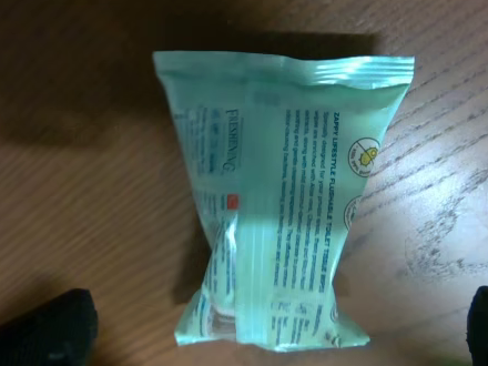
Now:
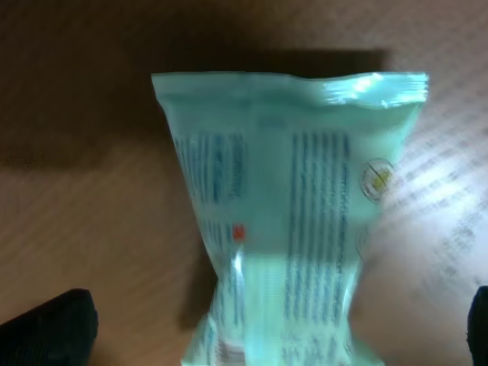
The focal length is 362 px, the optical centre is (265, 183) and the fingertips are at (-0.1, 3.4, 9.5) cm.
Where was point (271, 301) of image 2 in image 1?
[261, 268]
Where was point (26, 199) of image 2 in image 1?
[28, 169]
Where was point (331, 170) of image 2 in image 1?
[321, 145]
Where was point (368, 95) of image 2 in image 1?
[358, 77]
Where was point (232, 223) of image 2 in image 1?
[227, 193]
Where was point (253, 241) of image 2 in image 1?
[247, 211]
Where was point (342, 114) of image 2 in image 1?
[332, 94]
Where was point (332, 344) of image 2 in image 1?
[319, 314]
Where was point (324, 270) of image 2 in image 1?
[312, 238]
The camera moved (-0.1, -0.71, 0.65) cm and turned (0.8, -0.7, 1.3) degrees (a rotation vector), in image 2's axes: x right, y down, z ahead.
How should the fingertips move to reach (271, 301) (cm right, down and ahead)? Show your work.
Same point in image 1: (261, 268)
Lens distortion: small
Without the rotation = (261, 268) rotated by (-0.8, 0.7, -1.3) degrees = (267, 273)
Shift in y = 273 - 301 = -28 px
Pixels from centre = 273 - 183 = 90 px
Depth = (focal length * move down - pixels from centre * move ahead) / shift = (362 * (-0.71) - 90 * 0.65) / (-28) = (-257.02 - 58.5) / (-28) = -315.52 / (-28) = 11.3 cm
Right of the camera = (x - centre x) * depth / focal length = (271 - 265) * 11.3 / 362 = 0.2 cm
Down from the camera = (y - centre y) * depth / focal length = (301 - 183) * 11.3 / 362 = 3.7 cm
Offset = (right, down, depth) - fingertips = (0.2, 3.7, 11.3) - (-0.1, 3.4, 9.5) = (0.3, 0.3, 1.8) cm
Between the fingers? maybe
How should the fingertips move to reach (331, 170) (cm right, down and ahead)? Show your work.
Same point in image 1: (321, 145)
Lens distortion: small
Without the rotation = (321, 145) rotated by (-0.8, 0.7, -1.3) degrees = (325, 149)
Shift in y = 149 - 170 = -21 px
Pixels from centre = 149 - 183 = -34 px
Depth = (focal length * move down - pixels from centre * move ahead) / shift = (362 * (-0.71) - (-34) * 0.65) / (-21) = (-257.02 - (-22.1)) / (-21) = -234.92 / (-21) = 11.2 cm
Right of the camera = (x - centre x) * depth / focal length = (331 - 265) * 11.2 / 362 = 2.0 cm
Down from the camera = (y - centre y) * depth / focal length = (170 - 183) * 11.2 / 362 = -0.4 cm
Offset = (right, down, depth) - fingertips = (2.0, -0.4, 11.2) - (-0.1, 3.4, 9.5) = (2.1, -3.8, 1.7) cm
Between the fingers? no
